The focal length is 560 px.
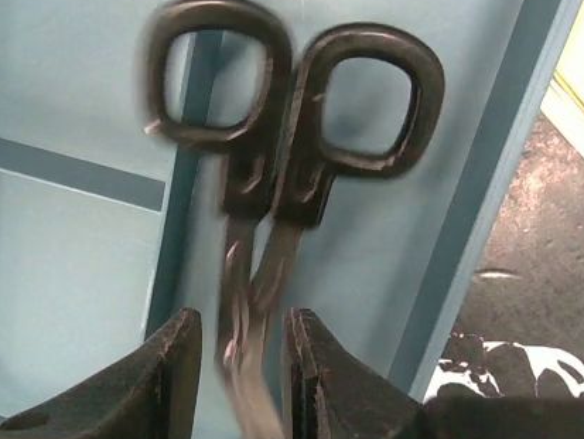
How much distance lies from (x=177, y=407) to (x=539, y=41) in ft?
0.35

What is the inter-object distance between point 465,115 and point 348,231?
0.04m

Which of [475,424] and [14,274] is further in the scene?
[14,274]

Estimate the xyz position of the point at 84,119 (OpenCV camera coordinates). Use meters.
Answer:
(-0.060, -0.029, 0.160)

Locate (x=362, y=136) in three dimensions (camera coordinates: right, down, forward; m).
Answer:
(0.019, -0.022, 0.154)

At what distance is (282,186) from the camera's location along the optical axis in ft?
0.40

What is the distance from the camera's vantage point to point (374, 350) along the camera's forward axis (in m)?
0.17

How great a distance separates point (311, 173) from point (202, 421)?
0.347ft

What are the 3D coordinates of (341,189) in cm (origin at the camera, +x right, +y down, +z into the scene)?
(1.4, -0.8, 15.8)

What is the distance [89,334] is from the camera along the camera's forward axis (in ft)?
0.59

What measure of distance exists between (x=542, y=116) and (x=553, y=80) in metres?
0.01

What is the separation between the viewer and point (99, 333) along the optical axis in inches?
7.10

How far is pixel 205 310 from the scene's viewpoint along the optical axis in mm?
172

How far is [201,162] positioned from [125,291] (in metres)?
0.05

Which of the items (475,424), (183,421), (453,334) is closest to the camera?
(475,424)

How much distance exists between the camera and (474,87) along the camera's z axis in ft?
0.48

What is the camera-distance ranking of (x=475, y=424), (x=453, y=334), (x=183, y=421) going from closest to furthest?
(x=475, y=424) → (x=183, y=421) → (x=453, y=334)

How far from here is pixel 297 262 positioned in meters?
0.17

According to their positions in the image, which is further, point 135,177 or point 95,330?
point 95,330

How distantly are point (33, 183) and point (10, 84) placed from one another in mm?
29

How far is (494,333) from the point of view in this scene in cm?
16.7

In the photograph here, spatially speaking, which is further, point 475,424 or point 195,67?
point 195,67

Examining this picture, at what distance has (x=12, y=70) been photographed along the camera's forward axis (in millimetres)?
158
